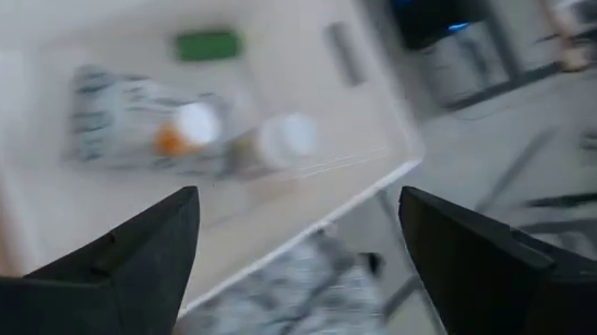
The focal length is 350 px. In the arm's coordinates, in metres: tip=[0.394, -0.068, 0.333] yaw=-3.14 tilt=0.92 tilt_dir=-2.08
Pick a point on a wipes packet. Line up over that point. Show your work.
Wipes packet: pixel (123, 121)
Spot straight below the gripper: (109, 262)
Error right in the image ≈ -0.018 m, ignoring height (the point only appears right of the landing spot because of the viewpoint)
Error up in the image ≈ 0.141 m
Image right, in the arm's axes = (cos(yaw), sin(yaw)) = (cos(-3.14), sin(-3.14)) = (-1.000, -0.002)
Image up, in the arm's axes = (-sin(yaw), cos(yaw)) = (0.002, -1.000)
Move = error right * image right + error up * image up = -0.018 * (-1.000, -0.002) + 0.141 * (0.002, -1.000) = (0.018, -0.141) m
Target = tip + move = (0.394, -0.068) + (0.018, -0.141) = (0.412, -0.209) m
Distance to move = sqrt(0.018^2 + (-0.141)^2) = 0.142 m
Lined up before the move (within 0.02 m)? 0.142 >= 0.02, so no
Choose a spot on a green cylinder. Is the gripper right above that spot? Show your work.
Green cylinder: pixel (207, 45)
Spot straight below the gripper: (109, 262)
Error right in the image ≈ 0.076 m
Error up in the image ≈ 0.299 m
Image right, in the arm's axes = (cos(yaw), sin(yaw)) = (cos(-3.14), sin(-3.14)) = (-1.000, -0.002)
Image up, in the arm's axes = (-sin(yaw), cos(yaw)) = (0.002, -1.000)
Move = error right * image right + error up * image up = 0.076 * (-1.000, -0.002) + 0.299 * (0.002, -1.000) = (-0.075, -0.299) m
Target = tip + move = (0.394, -0.068) + (-0.075, -0.299) = (0.319, -0.367) m
Distance to move = sqrt((-0.075)^2 + (-0.299)^2) = 0.308 m
Lined up (within 0.02 m)? 0.308 >= 0.02, so no
